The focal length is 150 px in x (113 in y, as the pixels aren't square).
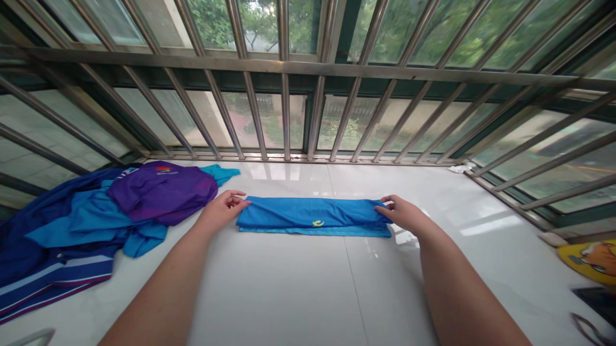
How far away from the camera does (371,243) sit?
39.7cm

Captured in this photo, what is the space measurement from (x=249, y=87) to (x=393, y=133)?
0.518 m

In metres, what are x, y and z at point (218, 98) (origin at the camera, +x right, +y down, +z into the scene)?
(-0.250, -0.274, 0.440)

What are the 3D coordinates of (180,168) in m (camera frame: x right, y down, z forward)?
(-0.421, 0.003, 0.510)

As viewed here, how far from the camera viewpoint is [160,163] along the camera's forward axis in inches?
19.60

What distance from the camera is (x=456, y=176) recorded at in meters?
0.673

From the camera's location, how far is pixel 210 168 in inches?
22.99

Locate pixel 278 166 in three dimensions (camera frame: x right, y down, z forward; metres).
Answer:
(-0.124, -0.011, 0.732)

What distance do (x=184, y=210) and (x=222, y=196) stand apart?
0.481 ft

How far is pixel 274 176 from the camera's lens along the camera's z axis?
0.806 metres

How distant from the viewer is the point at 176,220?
418 millimetres

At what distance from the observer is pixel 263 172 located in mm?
767

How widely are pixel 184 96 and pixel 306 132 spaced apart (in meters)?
0.424

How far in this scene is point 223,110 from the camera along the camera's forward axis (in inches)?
18.66

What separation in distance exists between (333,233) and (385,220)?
152 millimetres

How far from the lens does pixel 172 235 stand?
0.395 m
